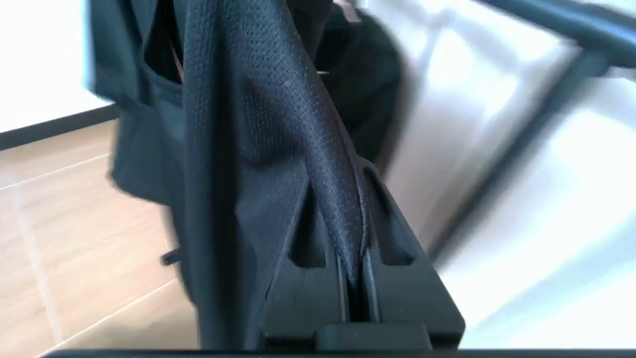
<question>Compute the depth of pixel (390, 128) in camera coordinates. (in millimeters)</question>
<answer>From the viewpoint of this photo, pixel (390, 128) is 578 millimeters away.</answer>
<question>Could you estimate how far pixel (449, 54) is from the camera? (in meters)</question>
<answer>In camera coordinates, pixel (449, 54) has a depth of 0.439 meters.</answer>
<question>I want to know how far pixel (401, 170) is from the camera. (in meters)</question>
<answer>The depth of pixel (401, 170) is 0.611 meters.</answer>
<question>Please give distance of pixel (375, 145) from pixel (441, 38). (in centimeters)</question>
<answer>Measured point to point, pixel (375, 145) and pixel (441, 38) are 22.3 centimeters apart.</answer>
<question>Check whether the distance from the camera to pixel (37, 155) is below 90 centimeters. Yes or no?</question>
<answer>No</answer>
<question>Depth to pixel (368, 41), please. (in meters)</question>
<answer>Pixel (368, 41) has a depth from the camera of 0.457 meters.</answer>
